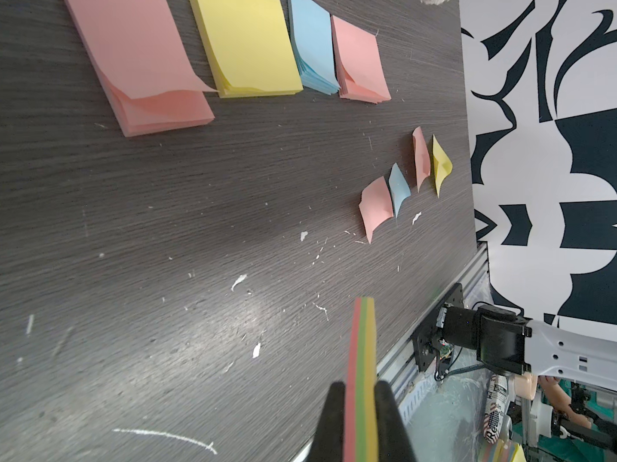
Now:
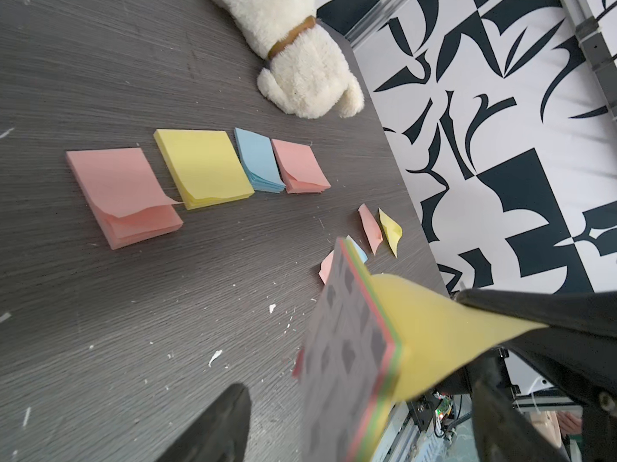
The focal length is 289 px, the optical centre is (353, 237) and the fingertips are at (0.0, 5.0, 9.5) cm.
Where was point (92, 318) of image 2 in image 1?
[102, 222]
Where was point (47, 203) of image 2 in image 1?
[35, 54]
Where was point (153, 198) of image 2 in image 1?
[178, 76]
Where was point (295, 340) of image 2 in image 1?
[322, 273]
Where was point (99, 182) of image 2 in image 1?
[106, 37]
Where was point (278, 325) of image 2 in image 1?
[307, 255]
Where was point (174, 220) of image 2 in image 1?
[203, 113]
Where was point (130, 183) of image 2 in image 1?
[148, 46]
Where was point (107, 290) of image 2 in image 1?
[119, 189]
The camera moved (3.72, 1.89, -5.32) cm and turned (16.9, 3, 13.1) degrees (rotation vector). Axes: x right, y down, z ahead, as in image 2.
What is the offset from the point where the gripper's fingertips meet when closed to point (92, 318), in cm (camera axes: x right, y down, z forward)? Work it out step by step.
Same point in image 1: (102, 222)
Lens distortion: small, but non-square pixels can throw off triangulation
Estimated depth ≈ 20.2 cm
Right of the camera ≈ -18.3 cm
Down from the camera ≈ 5.4 cm
From the fingertips = (right, down, depth) - fingertips = (-18.3, 5.4, 20.2) - (0.0, 5.0, 9.5) = (-18.3, 0.4, 10.7) cm
Would the fingertips close on that exact spot? no
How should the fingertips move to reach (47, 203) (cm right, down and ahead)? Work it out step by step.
Same point in image 1: (35, 54)
Lens distortion: small
With the camera's turn undone = (35, 54) rotated by (-16.9, -3, -13.1) degrees = (10, 221)
Parallax in x = 10 - 47 = -37 px
Pixels from centre = 10 - 353 = -343 px
Depth = (focal length × move right - pixels from centre × move ahead) / parallax = (289 × 3.72 - (-343) × (-5.32)) / (-37) = (1075.08 - 1824.76) / (-37) = -749.68 / (-37) = 20.3 cm
Right of the camera ≈ -21.6 cm
Down from the camera ≈ -2.2 cm
From the fingertips = (right, down, depth) - fingertips = (-21.6, -2.2, 20.3) - (0.0, 5.0, 9.5) = (-21.6, -7.2, 10.8) cm
Would the fingertips close on that exact spot? no
